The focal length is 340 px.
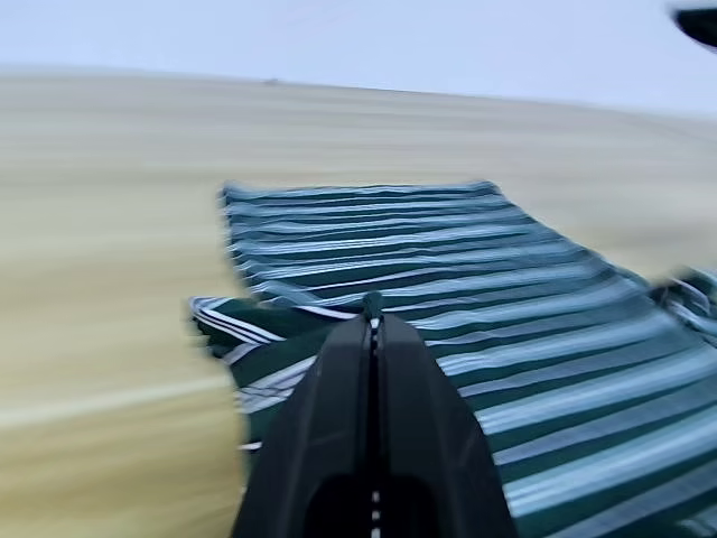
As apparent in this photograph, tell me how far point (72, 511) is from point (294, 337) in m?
0.112

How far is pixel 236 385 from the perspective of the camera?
0.172 meters

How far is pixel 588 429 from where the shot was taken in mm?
162

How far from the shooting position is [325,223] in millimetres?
305

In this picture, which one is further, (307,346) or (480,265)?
(480,265)

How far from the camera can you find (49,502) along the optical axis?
0.446 ft

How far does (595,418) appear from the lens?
166 millimetres

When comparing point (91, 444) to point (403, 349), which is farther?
point (91, 444)

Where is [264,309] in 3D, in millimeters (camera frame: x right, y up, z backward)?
(-54, -10, -188)

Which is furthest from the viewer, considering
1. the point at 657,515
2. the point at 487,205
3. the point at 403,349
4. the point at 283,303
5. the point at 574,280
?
the point at 487,205

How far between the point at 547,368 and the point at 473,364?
0.046 m

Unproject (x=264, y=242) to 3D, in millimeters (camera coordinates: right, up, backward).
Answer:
(-79, 40, -275)

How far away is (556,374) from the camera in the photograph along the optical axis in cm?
20.1

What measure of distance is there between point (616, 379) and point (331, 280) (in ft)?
0.604

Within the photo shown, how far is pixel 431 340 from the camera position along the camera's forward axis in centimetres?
21.0

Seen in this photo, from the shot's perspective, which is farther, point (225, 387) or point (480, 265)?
point (480, 265)

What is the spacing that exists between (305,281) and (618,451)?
197 mm

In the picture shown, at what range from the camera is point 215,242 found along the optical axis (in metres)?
0.271

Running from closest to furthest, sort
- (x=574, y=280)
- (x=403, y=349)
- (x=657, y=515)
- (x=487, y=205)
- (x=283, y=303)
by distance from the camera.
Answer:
(x=403, y=349), (x=657, y=515), (x=283, y=303), (x=574, y=280), (x=487, y=205)

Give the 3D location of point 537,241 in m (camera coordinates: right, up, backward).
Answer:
(0.166, 0.047, -0.322)

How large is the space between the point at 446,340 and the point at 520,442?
71mm

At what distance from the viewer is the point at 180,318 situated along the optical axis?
8.34 inches

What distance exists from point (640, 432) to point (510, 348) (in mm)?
72
